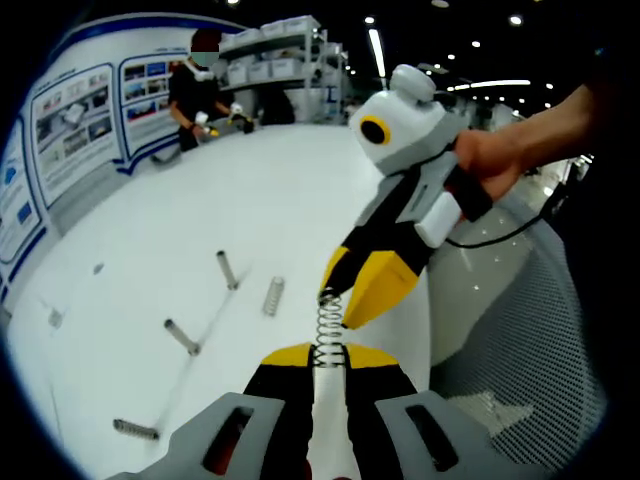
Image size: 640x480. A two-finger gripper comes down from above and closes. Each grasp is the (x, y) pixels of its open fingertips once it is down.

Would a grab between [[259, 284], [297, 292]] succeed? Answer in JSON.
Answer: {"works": true}

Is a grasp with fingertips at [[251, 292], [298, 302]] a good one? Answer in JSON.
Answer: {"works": true}

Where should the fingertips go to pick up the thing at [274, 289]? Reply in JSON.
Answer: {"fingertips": [[260, 294], [288, 299]]}

